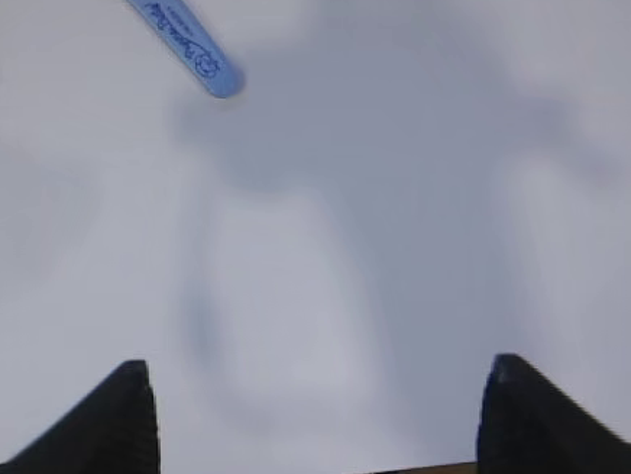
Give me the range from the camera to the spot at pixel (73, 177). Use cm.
~32.3 centimetres
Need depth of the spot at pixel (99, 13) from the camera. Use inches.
~12.5 inches
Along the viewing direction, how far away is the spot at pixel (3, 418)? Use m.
~0.332 metres
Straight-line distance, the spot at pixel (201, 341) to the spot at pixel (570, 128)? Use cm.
~18.7 centimetres
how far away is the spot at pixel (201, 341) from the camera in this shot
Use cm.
~32.3 centimetres
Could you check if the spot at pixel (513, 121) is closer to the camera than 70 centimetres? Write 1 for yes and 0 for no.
1
